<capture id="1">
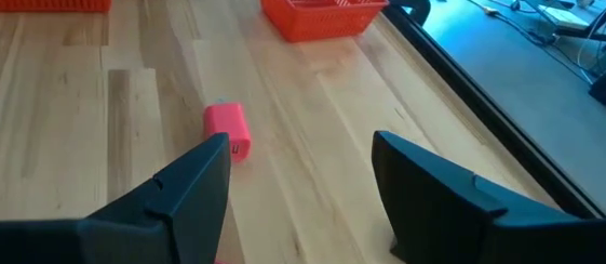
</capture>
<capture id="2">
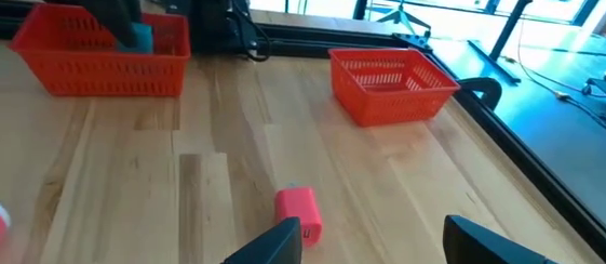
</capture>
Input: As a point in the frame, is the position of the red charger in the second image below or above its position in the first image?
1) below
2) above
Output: 1)
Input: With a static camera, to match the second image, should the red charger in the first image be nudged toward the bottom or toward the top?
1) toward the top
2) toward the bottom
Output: 2)
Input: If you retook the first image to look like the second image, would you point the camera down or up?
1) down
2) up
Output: 2)
